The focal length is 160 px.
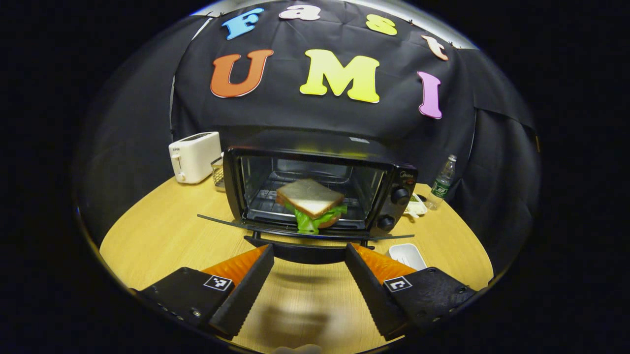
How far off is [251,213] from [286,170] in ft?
0.60

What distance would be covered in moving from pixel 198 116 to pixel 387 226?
2.763 feet

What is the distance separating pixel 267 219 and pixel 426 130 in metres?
0.75

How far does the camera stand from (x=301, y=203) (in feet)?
0.89

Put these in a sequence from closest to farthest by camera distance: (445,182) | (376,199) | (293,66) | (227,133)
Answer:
(376,199), (445,182), (293,66), (227,133)

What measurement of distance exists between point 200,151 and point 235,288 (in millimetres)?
483

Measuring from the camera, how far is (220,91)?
0.48 meters

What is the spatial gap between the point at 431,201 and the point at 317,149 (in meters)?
0.43

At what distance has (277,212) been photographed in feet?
0.99

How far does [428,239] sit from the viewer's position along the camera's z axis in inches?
11.08

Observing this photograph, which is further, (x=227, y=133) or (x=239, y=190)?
(x=227, y=133)

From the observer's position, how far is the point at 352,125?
55.9cm

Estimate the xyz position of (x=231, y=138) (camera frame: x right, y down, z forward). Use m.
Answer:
(-0.340, -0.199, 0.575)

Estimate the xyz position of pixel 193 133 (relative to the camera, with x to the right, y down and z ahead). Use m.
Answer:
(-0.580, -0.259, 0.569)

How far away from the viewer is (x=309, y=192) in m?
0.30

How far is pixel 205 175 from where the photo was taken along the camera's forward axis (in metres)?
0.44

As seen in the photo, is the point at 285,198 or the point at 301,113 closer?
the point at 285,198

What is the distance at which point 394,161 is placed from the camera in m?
0.22

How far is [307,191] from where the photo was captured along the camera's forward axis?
30.1 cm

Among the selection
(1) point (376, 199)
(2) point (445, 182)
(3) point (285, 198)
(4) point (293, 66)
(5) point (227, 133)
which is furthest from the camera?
(5) point (227, 133)

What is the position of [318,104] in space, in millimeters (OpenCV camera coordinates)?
(22, -325, 530)

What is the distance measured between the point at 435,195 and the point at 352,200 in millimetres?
303
